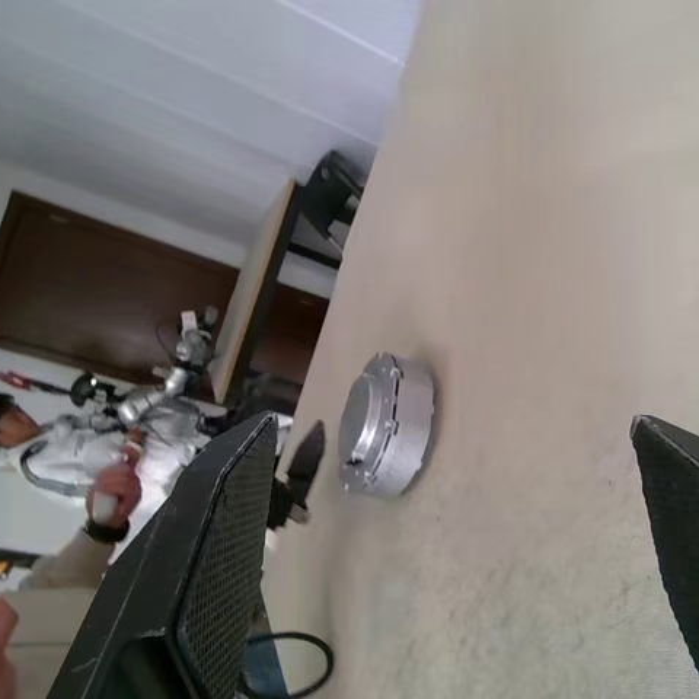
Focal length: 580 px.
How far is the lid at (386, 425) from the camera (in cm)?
38.8
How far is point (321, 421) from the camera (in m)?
0.650
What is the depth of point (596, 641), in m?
0.210
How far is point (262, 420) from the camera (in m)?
0.098
